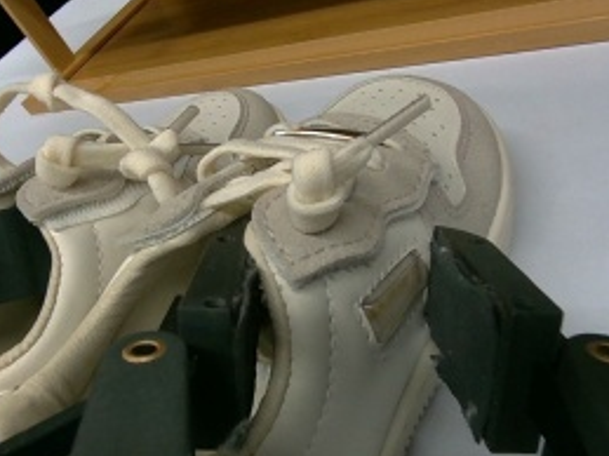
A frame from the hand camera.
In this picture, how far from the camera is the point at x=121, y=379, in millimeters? approximately 62 millimeters
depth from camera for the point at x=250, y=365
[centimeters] approximately 7.8 centimeters
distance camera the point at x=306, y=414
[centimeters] approximately 8.2 centimeters
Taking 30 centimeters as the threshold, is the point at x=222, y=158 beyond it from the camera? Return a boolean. false
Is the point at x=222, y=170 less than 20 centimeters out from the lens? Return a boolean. true
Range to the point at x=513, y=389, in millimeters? approximately 70 millimeters
